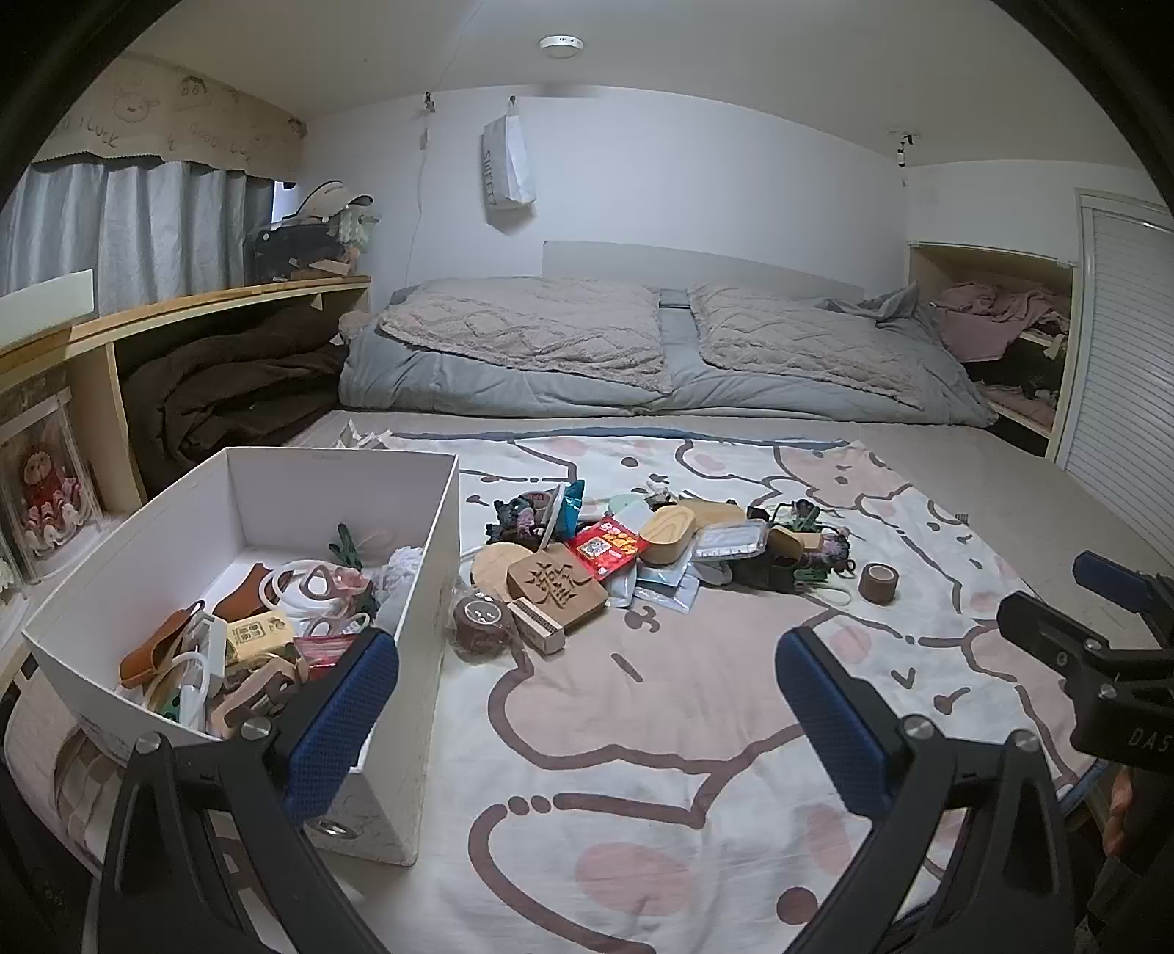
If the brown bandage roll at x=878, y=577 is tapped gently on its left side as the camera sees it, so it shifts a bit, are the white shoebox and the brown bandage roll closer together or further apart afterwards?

further apart

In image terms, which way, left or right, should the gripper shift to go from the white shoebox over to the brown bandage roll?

right

